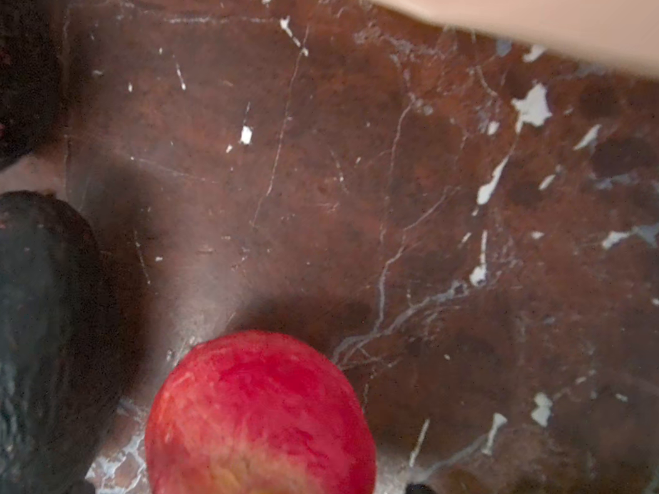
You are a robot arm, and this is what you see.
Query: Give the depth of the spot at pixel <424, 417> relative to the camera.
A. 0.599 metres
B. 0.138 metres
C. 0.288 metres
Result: B
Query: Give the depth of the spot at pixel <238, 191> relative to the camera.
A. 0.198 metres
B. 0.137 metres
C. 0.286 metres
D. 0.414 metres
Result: B
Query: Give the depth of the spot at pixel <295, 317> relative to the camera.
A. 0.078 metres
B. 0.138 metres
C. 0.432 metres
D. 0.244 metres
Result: B
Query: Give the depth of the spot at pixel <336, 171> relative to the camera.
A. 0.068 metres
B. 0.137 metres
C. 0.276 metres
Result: B
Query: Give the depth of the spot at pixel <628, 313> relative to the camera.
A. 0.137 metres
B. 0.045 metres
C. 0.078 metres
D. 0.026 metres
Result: A
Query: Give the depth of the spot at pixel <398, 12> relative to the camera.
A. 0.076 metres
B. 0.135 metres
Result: B
